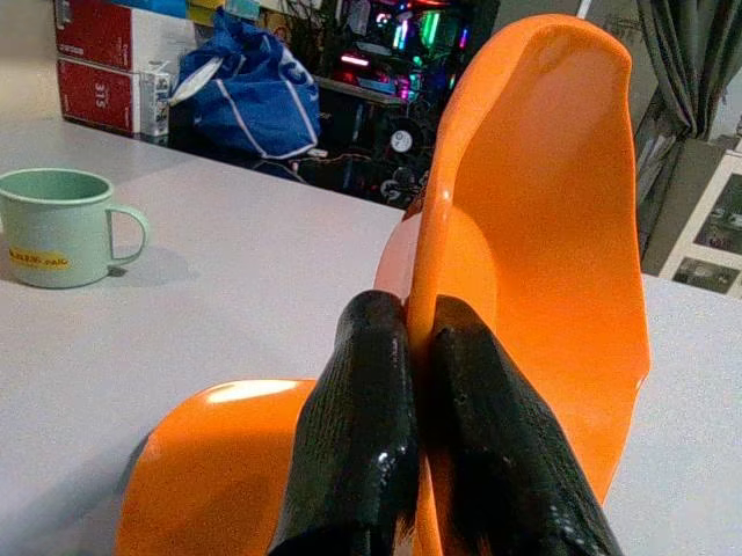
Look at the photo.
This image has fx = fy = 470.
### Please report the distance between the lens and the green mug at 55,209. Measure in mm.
341 mm

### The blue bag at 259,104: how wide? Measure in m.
0.264 m

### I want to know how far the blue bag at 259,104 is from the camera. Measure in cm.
86.1 cm

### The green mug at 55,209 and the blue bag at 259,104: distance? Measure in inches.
23.0 in

